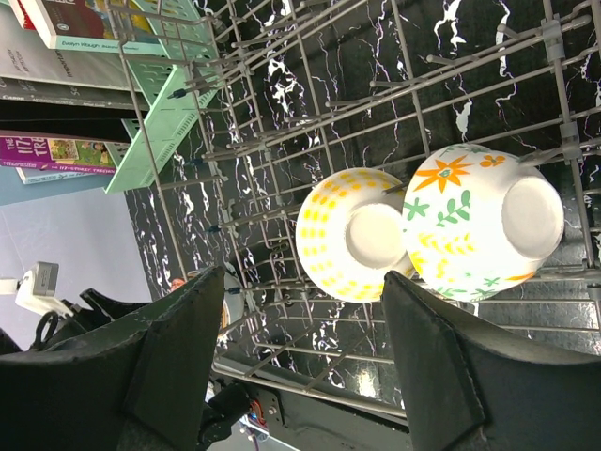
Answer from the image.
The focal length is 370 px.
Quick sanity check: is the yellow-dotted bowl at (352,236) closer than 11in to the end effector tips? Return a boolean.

True

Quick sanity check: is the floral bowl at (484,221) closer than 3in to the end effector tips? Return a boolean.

False

